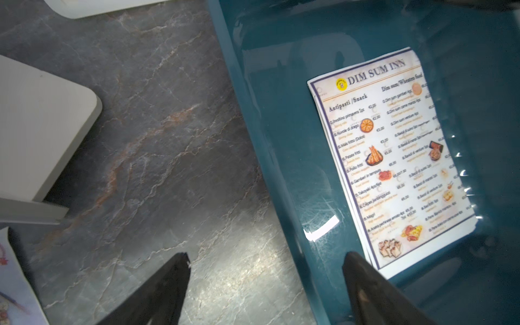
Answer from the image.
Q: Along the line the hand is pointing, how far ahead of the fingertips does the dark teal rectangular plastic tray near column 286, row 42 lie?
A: 15.2 cm
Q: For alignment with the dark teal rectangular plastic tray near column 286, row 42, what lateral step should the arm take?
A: right by 2.4 cm
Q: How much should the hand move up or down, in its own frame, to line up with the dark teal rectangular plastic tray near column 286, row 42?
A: up by 10.4 cm
